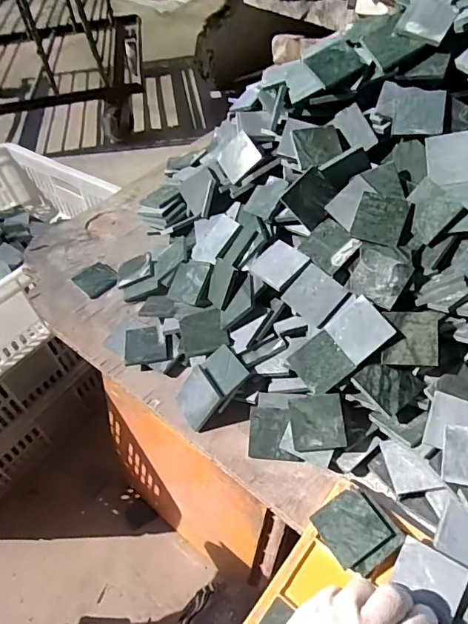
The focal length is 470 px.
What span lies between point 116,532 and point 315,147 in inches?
31.72

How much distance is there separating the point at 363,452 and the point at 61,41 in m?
2.003

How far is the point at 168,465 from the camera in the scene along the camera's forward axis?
770 mm

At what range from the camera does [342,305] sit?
47.0 centimetres

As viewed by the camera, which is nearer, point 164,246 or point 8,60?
point 164,246

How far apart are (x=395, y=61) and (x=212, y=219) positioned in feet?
0.872

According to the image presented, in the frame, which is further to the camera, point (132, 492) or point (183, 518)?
point (132, 492)

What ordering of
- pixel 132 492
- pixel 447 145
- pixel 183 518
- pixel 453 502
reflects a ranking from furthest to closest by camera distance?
pixel 132 492 → pixel 183 518 → pixel 447 145 → pixel 453 502

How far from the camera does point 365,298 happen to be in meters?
0.456

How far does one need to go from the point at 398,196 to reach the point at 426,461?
0.263 meters

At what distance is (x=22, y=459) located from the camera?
3.088 ft

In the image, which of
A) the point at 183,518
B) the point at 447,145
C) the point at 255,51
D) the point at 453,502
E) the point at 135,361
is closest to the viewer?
the point at 453,502

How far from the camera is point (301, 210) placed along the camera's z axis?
500mm

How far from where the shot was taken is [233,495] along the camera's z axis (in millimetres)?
684

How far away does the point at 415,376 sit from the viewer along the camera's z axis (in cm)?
45.3

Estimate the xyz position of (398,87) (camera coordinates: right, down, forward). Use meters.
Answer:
(0.174, -0.237, 0.493)

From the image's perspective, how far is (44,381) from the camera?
2.953ft

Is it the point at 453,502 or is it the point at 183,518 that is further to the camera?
the point at 183,518

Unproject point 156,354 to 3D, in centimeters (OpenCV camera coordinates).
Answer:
(-8.9, 4.9, 54.1)

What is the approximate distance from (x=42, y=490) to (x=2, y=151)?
69.5cm

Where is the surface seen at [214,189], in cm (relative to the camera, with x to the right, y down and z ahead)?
(-2.5, -15.5, 59.2)

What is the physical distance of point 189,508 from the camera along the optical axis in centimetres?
80.8

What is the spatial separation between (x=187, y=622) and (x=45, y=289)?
428 millimetres
